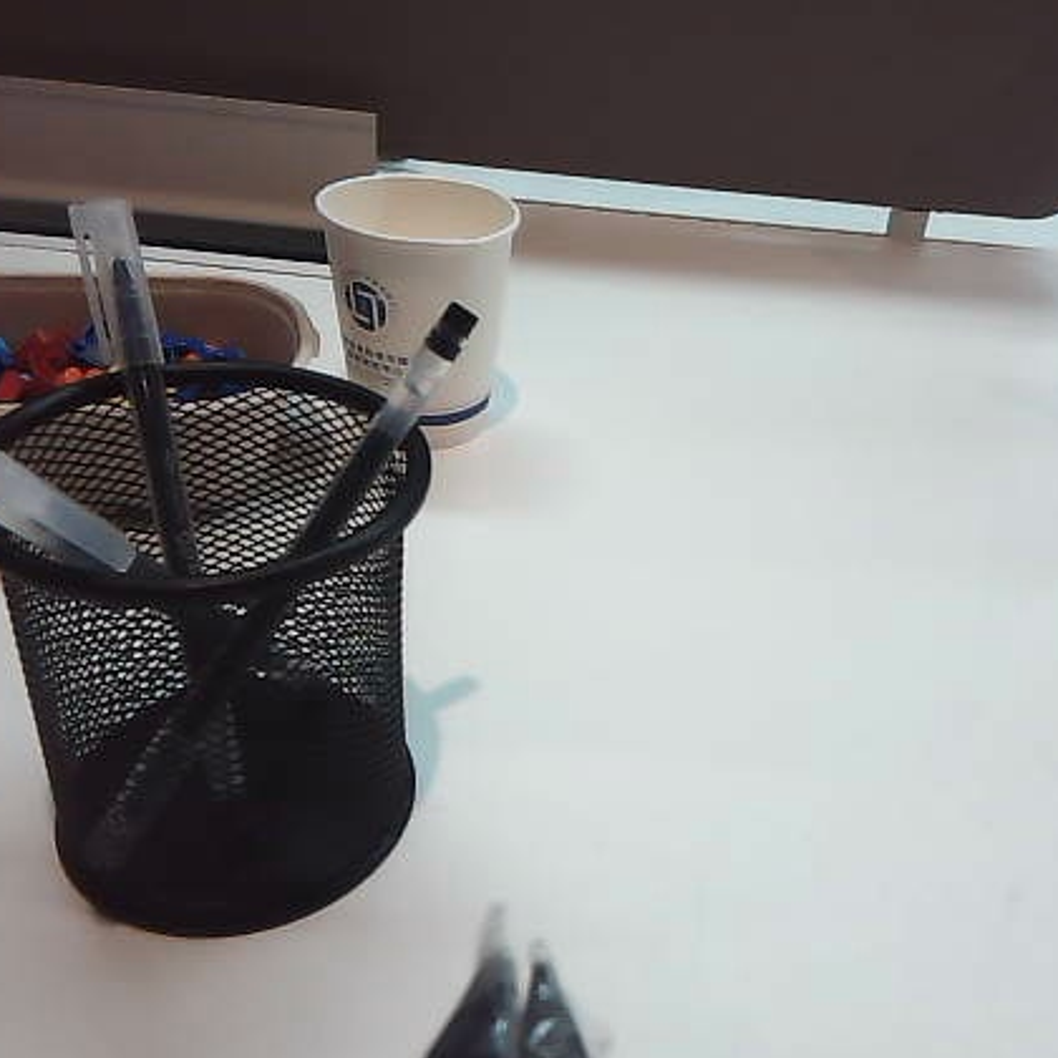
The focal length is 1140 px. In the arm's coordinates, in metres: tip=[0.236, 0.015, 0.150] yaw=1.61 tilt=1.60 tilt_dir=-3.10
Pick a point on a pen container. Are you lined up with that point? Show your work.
Pen container: at (210, 653)
Going straight down, the gripper lands: below the picture
Gap right in the picture ≈ -0.066 m
Gap up in the picture ≈ 0.108 m
Picture right, in the arm's axes = (cos(yaw), sin(yaw)) = (cos(1.61), sin(1.61)) = (-0.039, 0.999)
Picture up, in the arm's axes = (-sin(yaw), cos(yaw)) = (-0.999, -0.039)
Move = gap right × picture right + gap up × picture up = -0.066 × (-0.039, 0.999) + 0.108 × (-0.999, -0.039) = (-0.105, -0.070) m
Goal = tip + move = (0.236, 0.015) + (-0.105, -0.070) = (0.131, -0.055) m
Distance to move = √((-0.105)² + (-0.070)²) = 0.126 m
Lined up (within 0.02 m)? 0.126 ≥ 0.02, so no
